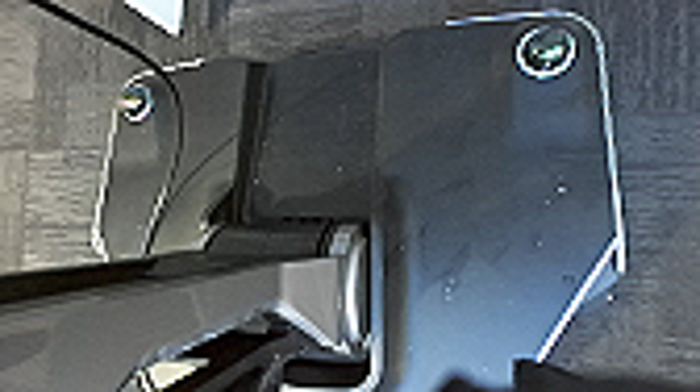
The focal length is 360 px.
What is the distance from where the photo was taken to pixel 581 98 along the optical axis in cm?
35.9

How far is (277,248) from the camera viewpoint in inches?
13.96

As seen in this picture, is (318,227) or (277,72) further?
(277,72)

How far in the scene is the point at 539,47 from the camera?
1.235 ft

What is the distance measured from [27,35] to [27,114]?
0.220 m

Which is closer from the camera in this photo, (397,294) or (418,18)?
(397,294)

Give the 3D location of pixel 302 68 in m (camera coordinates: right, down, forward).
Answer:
(-0.054, -0.186, 0.518)

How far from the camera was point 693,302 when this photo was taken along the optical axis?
542 millimetres

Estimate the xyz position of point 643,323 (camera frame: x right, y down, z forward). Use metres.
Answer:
(0.471, 0.192, 0.559)

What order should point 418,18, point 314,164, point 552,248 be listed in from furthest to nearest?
1. point 418,18
2. point 314,164
3. point 552,248

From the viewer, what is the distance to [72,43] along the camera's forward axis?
0.935 meters

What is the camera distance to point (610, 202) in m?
0.339

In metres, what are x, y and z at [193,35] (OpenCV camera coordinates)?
(-0.337, -0.377, 0.834)

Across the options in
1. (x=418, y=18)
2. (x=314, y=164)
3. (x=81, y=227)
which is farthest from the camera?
(x=81, y=227)

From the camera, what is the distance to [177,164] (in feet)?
1.649

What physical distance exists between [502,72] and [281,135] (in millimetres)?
281

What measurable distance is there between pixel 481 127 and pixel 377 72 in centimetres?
16.2

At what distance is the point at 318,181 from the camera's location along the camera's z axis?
1.513 feet

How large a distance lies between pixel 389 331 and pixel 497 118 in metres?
0.250

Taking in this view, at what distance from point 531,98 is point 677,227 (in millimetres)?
394

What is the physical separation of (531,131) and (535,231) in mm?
102

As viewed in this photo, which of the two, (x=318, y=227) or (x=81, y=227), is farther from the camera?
(x=81, y=227)

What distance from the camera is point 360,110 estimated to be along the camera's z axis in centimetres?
46.9
